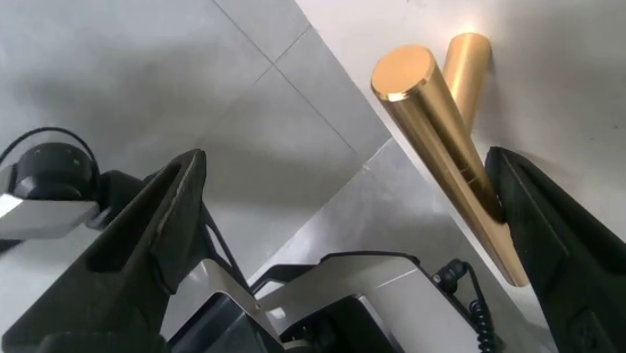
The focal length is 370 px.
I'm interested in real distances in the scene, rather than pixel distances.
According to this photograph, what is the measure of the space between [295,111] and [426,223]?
14.48 inches

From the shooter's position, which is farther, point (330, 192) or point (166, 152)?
point (330, 192)

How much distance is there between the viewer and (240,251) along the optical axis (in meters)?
0.969

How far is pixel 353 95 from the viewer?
0.787m

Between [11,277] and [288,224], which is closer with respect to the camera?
[11,277]

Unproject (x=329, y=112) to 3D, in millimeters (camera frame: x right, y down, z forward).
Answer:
(36, -135, 787)

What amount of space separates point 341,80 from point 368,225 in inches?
13.70

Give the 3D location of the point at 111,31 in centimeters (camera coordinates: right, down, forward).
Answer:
(-28.9, -20.9, 53.2)

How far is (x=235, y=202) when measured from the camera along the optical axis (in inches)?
33.38

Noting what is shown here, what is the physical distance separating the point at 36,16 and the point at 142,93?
16.4cm

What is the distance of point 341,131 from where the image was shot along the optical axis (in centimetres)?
83.5

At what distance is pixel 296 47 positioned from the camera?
662 mm

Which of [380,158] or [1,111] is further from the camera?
[380,158]

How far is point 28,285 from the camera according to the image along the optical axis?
730 millimetres

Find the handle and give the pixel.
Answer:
(456, 137)

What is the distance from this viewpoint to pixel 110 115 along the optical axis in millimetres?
610

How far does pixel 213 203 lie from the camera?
827 mm

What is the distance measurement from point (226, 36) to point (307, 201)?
46.9 centimetres
